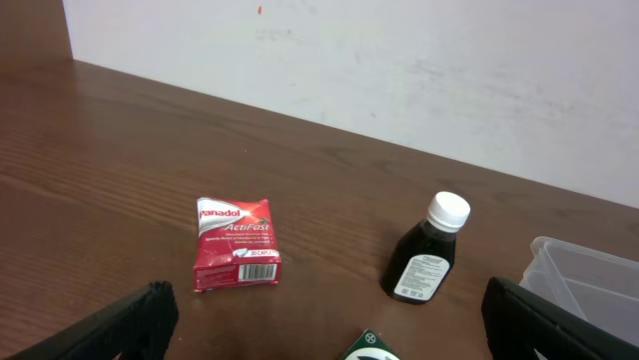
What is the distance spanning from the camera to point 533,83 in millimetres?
523

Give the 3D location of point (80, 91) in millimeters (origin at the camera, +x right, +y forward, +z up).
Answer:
(-398, 527, 146)

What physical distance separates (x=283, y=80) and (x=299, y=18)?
0.352 feet

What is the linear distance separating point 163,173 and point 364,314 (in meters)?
0.285

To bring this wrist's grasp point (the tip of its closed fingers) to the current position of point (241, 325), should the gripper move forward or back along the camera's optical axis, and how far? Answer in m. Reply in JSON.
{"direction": "forward", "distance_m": 0.160}

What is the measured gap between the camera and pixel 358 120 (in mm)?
603

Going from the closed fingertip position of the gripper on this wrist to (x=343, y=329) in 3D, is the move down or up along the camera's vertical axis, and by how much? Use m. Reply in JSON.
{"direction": "down", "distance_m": 0.091}

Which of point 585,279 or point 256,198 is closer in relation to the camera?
point 585,279

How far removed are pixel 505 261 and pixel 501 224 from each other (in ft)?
0.270

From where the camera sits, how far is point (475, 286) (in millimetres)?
347

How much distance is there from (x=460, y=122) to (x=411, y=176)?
150mm

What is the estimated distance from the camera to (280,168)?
45.9cm

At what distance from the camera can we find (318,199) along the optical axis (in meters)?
0.416

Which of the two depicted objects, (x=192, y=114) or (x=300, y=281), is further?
(x=192, y=114)

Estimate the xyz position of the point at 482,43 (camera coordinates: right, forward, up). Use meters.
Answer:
(0.252, 0.505, 0.215)

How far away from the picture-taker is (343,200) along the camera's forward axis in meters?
0.425

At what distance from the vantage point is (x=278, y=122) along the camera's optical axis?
1.917 ft

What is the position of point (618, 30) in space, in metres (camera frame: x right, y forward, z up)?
(0.432, 0.469, 0.219)

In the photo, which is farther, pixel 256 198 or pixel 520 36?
pixel 520 36

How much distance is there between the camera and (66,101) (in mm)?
493

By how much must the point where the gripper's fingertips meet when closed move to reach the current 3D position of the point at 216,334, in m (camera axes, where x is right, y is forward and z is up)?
(-0.080, 0.149, -0.083)

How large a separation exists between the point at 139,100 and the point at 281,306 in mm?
453

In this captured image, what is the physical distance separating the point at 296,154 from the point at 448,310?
300 mm

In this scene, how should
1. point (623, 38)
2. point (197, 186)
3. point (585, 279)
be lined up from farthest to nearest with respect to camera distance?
point (623, 38), point (197, 186), point (585, 279)

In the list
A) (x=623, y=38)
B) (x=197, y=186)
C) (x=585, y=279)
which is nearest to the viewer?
(x=585, y=279)

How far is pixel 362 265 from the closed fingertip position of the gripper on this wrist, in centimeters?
25.1

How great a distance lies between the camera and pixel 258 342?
246 mm
